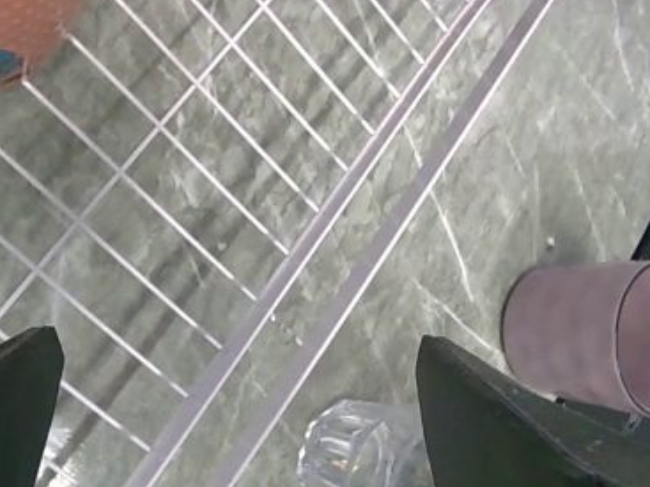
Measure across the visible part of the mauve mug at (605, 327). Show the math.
Actual span ≈ 8.1 cm
Edge pixels: (605, 264), (605, 406)
Apparent span = 406 − 264 = 142 px
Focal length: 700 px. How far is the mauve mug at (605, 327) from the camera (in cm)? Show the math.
Depth = focal length × actual span / apparent span = 700 × 8.1 / 142 = 39.9 cm
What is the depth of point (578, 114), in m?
0.486
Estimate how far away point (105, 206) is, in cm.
32.6
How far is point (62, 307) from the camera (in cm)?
31.5
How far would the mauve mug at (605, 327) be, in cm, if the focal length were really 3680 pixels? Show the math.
Depth = focal length × actual span / apparent span = 3680 × 8.1 / 142 = 209.9 cm
